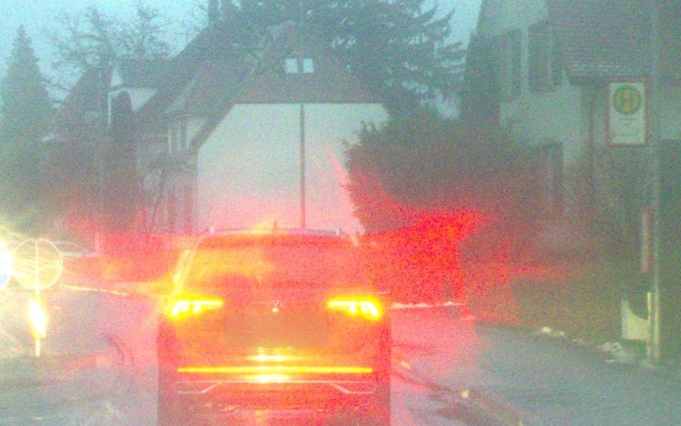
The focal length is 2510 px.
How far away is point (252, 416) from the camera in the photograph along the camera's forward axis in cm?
1836

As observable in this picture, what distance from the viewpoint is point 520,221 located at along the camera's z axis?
52642 mm

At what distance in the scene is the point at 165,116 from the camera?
78.7 feet

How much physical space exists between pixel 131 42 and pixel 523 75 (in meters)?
38.9

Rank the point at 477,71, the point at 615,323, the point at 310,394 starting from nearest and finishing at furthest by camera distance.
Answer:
the point at 310,394
the point at 615,323
the point at 477,71

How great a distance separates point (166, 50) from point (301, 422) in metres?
6.57

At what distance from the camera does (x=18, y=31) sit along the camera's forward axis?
2376 cm

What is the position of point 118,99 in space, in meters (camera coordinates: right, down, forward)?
(-2.10, -1.06, 23.89)

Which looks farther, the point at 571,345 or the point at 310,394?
the point at 571,345

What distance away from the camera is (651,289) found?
29.1m

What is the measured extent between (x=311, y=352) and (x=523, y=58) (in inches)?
1744

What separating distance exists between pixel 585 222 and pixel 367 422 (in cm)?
3864

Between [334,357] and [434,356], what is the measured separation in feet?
2.42

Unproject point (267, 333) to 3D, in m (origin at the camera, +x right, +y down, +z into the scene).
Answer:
(-0.53, 0.88, 18.45)

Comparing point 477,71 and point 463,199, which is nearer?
point 463,199

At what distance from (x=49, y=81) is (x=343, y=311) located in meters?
6.35

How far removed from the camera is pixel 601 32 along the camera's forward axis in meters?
55.8

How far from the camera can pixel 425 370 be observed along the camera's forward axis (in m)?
18.4

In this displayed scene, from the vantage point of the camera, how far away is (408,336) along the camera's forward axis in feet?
60.3

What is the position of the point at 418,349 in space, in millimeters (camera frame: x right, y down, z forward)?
(578, 999, 18505)

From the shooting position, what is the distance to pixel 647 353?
29.3 metres

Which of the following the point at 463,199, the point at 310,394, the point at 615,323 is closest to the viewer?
the point at 310,394

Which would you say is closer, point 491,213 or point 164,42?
point 164,42
